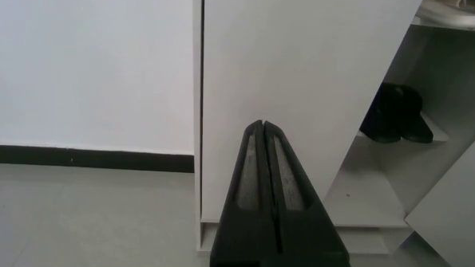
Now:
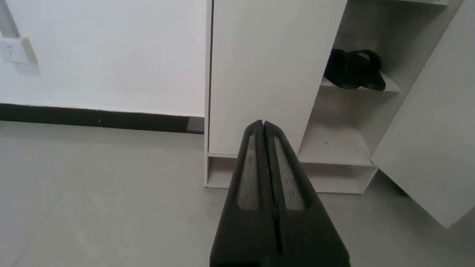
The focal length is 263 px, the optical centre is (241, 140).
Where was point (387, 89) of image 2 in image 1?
[434, 140]
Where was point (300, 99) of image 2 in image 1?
[323, 162]
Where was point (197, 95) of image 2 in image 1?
[189, 131]
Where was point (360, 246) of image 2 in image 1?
out of view
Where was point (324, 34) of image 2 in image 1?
[364, 84]
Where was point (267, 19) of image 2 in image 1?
[282, 65]
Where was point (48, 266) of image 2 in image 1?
out of view
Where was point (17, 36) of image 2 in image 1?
out of view
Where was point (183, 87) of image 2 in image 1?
[171, 122]
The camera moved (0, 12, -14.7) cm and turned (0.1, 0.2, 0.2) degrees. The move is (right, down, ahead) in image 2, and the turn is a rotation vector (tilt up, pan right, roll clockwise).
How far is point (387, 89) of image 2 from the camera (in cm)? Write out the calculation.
Same point in image 1: (434, 140)
Lens distortion: small
Without the rotation = (434, 140) rotated by (-0.1, -0.2, -0.2) degrees = (433, 140)
Shift in y = 140 − 89 = 51 px
Pixels from centre = 140 − 140 = 0 px
Depth = (focal length × move down − pixels from centre × move ahead) ÷ shift = (263 × 12 − 0 × (-14.7)) ÷ 51 = (3156 − 0) ÷ 51 = 3156 ÷ 51 = 61.9 cm
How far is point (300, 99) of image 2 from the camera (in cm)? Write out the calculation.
Same point in image 1: (323, 162)
Lens distortion: small
Without the rotation = (323, 162) rotated by (-0.1, -0.2, -0.2) degrees = (322, 162)
Shift in y = 162 − 99 = 63 px
Pixels from centre = 162 − 140 = 22 px
Depth = (focal length × move down − pixels from centre × move ahead) ÷ shift = (263 × 12 − 22 × (-14.7)) ÷ 63 = (3156 − (-323.4)) ÷ 63 = 3479.4 ÷ 63 = 55.2 cm
